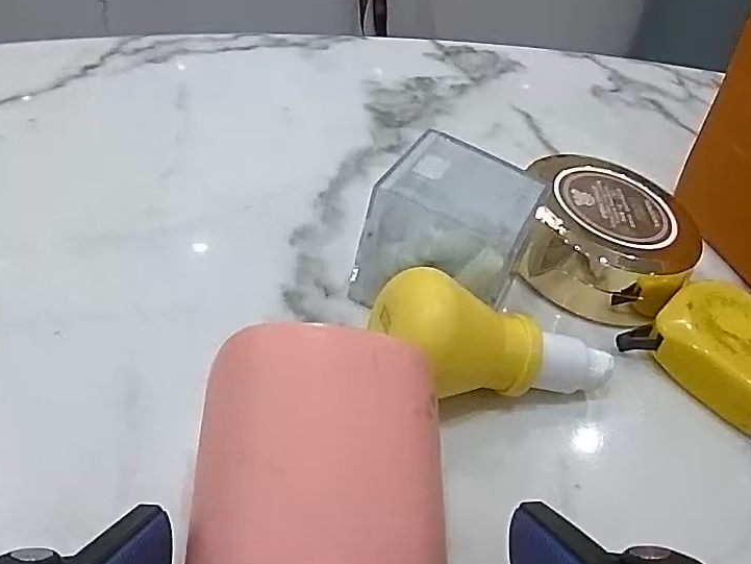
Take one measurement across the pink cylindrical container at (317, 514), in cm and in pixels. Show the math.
True size ≈ 4.9 cm
Edges: (189, 525), (445, 525)
Apparent size = 445 − 189 = 256 px
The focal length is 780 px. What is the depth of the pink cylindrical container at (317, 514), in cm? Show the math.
Depth = focal length × true size ÷ apparent size = 780 × 4.9 ÷ 256 = 14.9 cm
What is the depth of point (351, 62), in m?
0.391
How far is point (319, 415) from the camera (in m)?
0.151
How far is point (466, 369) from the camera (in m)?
0.212
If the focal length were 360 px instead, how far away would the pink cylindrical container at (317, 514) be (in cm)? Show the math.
Depth = focal length × true size ÷ apparent size = 360 × 4.9 ÷ 256 = 6.9 cm
